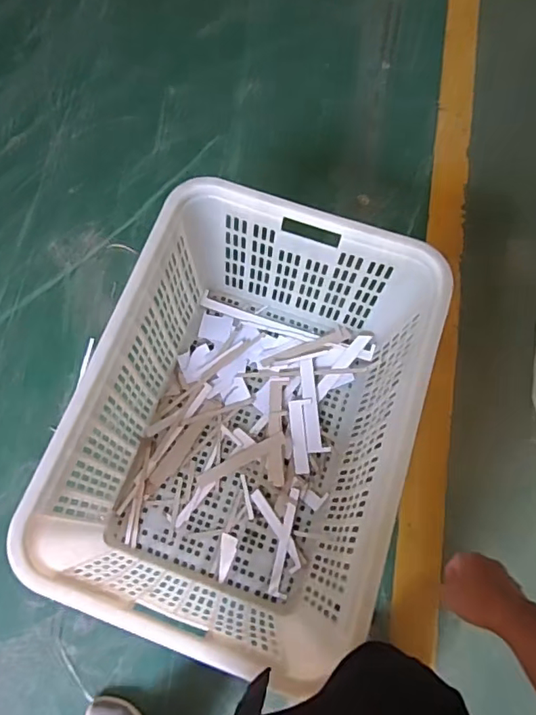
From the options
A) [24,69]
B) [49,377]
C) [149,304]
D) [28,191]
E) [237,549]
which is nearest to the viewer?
[149,304]

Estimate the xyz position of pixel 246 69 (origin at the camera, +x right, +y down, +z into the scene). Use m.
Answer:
(-0.074, -0.963, 1.748)

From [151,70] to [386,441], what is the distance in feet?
4.770

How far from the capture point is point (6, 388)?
1415 mm

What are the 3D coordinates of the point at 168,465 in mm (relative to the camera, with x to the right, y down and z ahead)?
(-249, 269, 1320)

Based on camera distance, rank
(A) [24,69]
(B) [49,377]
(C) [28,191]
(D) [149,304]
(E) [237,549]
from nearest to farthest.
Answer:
(D) [149,304] < (E) [237,549] < (B) [49,377] < (C) [28,191] < (A) [24,69]

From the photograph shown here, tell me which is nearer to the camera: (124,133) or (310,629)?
(310,629)

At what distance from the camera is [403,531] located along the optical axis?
1330mm

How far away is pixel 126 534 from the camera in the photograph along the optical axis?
1.273 meters

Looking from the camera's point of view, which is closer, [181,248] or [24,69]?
[181,248]

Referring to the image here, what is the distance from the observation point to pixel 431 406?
4.771 feet

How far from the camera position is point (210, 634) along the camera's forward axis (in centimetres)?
88.1

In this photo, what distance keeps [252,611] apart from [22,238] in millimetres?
1192

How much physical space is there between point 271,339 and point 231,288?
0.595 ft

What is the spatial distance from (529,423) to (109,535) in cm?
112.0

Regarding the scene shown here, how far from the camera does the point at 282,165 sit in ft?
5.628

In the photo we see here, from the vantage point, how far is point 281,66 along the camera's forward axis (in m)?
1.797

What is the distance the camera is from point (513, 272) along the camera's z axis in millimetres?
1604

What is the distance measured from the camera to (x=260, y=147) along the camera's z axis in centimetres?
169.4

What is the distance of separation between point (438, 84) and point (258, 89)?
1.944 ft

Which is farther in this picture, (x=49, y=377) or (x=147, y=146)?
(x=147, y=146)

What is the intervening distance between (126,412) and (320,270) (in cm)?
55.5

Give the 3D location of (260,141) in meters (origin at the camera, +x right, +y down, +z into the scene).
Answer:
(-0.025, -0.696, 1.696)
